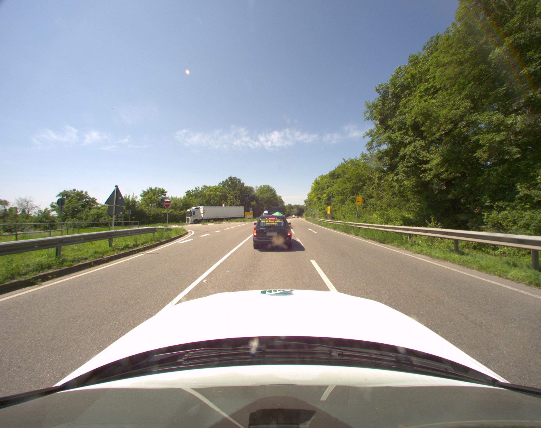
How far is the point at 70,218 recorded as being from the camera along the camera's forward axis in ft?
154

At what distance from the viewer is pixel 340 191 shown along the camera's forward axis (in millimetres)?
26958

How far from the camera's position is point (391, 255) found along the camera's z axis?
6924 mm

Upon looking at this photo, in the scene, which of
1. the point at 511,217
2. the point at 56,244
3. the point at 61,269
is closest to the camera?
the point at 61,269

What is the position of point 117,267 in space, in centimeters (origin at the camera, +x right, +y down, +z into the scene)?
(-456, 157, 590)

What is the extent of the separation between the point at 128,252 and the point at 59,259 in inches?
78.6

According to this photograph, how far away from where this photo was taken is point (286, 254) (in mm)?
7491

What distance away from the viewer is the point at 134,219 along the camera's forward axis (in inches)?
1807

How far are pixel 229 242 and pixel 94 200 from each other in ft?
199

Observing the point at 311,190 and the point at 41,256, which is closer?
the point at 41,256

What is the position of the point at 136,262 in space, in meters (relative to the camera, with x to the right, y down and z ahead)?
(-4.43, 1.57, 6.50)

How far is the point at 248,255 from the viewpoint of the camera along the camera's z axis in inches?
283

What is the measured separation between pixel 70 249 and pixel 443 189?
18.0 m

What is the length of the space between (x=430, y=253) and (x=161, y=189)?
62.4m

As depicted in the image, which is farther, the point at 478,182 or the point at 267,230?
the point at 478,182

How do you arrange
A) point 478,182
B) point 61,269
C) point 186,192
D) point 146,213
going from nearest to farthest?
point 61,269 → point 478,182 → point 146,213 → point 186,192

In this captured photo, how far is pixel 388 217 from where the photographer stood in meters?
15.3

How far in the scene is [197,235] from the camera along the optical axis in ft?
47.8

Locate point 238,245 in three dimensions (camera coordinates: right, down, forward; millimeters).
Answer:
(-1690, 1527, 9528)

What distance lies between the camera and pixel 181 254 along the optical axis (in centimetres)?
765

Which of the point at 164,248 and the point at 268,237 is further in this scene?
the point at 164,248

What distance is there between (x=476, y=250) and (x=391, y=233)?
2.83 m

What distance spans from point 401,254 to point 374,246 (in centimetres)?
185
